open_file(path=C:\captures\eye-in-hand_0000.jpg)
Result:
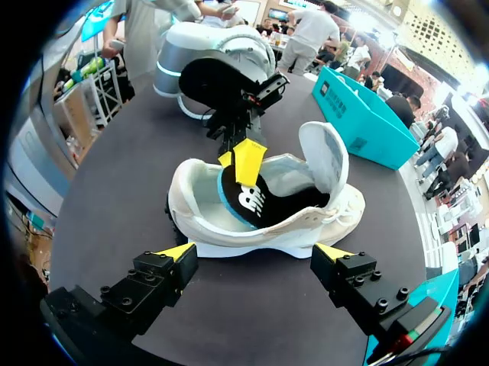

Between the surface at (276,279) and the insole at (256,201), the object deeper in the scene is the surface at (276,279).
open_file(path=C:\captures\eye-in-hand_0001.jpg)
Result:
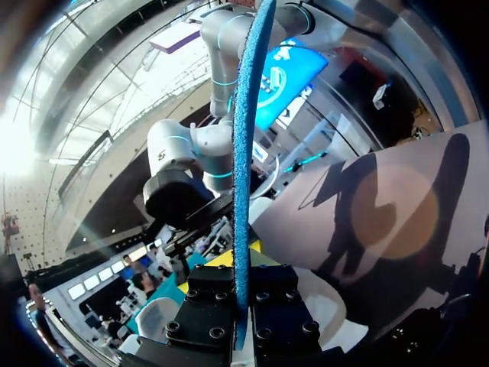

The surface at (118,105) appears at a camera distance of 3.856 m.
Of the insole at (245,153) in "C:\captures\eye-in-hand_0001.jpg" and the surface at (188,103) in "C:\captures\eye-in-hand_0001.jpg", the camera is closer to the insole at (245,153) in "C:\captures\eye-in-hand_0001.jpg".
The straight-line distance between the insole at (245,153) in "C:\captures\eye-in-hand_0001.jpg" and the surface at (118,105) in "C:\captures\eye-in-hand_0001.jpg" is 6.489 m.
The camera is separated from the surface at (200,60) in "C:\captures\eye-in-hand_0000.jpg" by 0.119 m.
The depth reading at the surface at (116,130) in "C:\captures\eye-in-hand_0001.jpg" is 4.271 m.
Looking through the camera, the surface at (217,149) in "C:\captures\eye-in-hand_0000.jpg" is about 0.290 m away.
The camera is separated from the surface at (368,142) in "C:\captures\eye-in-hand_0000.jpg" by 0.338 m.
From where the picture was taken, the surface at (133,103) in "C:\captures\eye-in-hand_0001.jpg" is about 4.055 m away.
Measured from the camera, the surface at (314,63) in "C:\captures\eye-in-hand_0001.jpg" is 1.110 m away.
